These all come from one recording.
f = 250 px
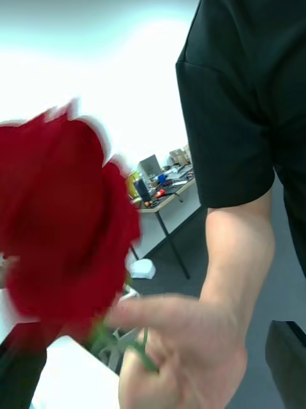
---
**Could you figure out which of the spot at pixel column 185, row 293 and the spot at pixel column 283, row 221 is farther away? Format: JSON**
{"answer": "spot at pixel column 283, row 221"}

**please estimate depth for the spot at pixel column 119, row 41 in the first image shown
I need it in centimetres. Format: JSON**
{"answer_cm": 275}

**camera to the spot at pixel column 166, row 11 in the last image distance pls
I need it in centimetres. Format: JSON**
{"answer_cm": 316}

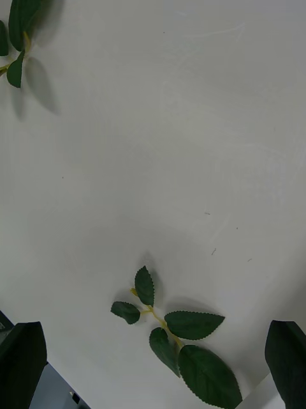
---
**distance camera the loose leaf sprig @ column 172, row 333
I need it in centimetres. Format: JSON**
{"answer_cm": 25}

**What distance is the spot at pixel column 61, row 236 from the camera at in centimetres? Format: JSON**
{"answer_cm": 31}

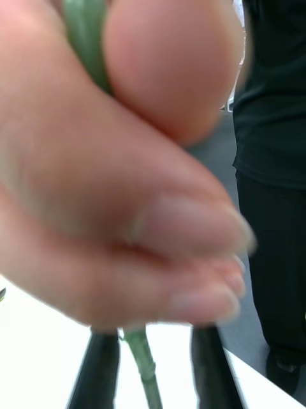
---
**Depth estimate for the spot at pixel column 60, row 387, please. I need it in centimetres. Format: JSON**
{"answer_cm": 36}

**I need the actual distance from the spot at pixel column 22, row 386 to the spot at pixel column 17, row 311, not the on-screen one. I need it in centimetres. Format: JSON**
{"answer_cm": 16}

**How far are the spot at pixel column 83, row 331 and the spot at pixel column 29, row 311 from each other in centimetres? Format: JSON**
{"answer_cm": 14}

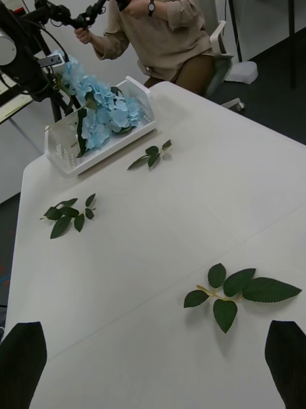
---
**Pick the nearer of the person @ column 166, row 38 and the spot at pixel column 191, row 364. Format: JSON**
{"answer": "spot at pixel column 191, row 364"}

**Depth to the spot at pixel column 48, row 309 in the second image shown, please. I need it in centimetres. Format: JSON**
{"answer_cm": 36}

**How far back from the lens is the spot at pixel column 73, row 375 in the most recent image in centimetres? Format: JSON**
{"answer_cm": 39}

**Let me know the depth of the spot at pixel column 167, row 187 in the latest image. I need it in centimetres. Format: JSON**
{"answer_cm": 60}

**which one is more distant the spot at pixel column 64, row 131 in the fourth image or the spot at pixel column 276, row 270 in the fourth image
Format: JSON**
{"answer": "spot at pixel column 64, row 131 in the fourth image"}

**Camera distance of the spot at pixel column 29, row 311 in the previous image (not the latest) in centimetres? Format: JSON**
{"answer_cm": 49}

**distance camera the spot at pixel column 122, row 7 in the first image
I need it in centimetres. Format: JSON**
{"answer_cm": 278}

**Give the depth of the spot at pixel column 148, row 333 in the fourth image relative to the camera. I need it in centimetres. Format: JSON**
{"answer_cm": 39}

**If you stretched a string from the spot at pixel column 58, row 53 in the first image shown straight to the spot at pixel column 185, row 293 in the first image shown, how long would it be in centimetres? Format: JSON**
{"answer_cm": 249}

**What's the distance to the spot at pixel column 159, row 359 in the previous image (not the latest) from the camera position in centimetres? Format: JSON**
{"answer_cm": 37}

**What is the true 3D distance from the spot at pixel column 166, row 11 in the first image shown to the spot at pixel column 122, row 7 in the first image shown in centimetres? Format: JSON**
{"answer_cm": 69}

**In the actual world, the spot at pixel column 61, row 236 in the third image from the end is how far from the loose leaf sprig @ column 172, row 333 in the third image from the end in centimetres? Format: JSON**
{"answer_cm": 17}

